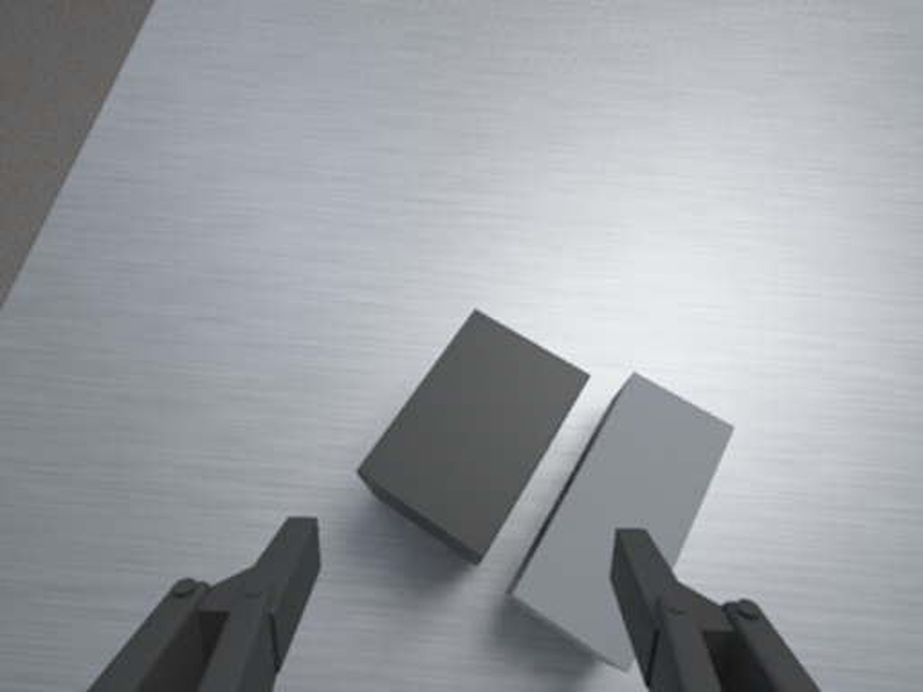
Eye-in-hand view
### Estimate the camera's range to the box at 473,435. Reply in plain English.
The camera is separated from the box at 473,435 by 23.3 centimeters.

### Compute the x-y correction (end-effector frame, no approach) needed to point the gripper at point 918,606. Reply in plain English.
The in-plane displacement between the gripper axis and point 918,606 amounts to 21.5 centimeters right and 10.2 centimeters down.

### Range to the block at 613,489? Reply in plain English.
The block at 613,489 is at a depth of 24.1 centimeters.

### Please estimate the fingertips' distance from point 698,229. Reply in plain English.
Point 698,229 is located 28.7 centimeters from the end effector's fingertips.

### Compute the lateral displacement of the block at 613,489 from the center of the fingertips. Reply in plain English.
Lining my fingers up with the block at 613,489 takes a sideways move of 6.4 centimeters right.

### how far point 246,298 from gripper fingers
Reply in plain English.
The separation between the fingertips and point 246,298 measures 23.6 centimeters.

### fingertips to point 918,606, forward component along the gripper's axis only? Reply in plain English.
Moving straight along its axis, the tool tip reaches the level of point 918,606 after 9.3 centimeters.

